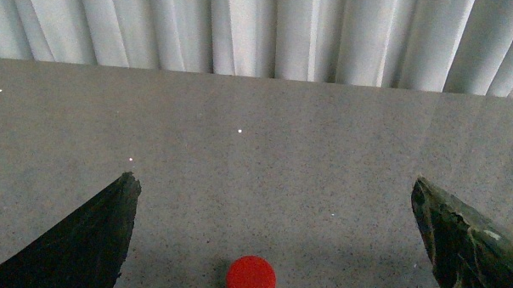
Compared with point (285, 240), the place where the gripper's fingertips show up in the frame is higher.
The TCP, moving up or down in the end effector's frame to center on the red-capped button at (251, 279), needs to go 6.5 in down.
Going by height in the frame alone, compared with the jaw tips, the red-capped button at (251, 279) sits lower.
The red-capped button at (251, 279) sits 7.3 in from the gripper's fingertips.
